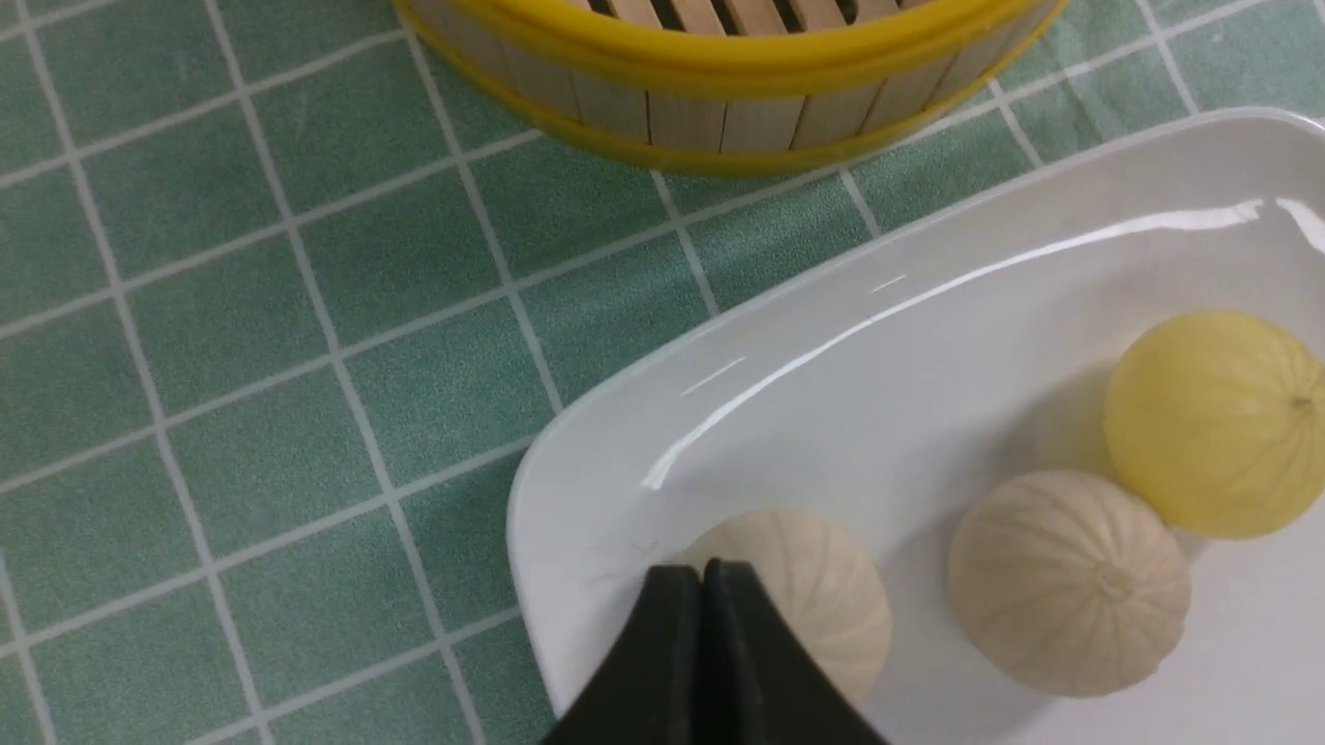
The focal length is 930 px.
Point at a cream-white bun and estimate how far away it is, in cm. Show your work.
Position in the image: (828, 589)
Edge pixels: (726, 522), (889, 649)
Size in pixels = √((889 - 726)² + (649 - 522)²) = 207 px
Real size ≈ 4.7 cm
Depth = focal length · real size / size in pixels = 930 · 4.7 / 207 = 21.1 cm
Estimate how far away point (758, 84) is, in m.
0.198
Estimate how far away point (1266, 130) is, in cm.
24.1
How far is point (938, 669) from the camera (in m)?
0.232
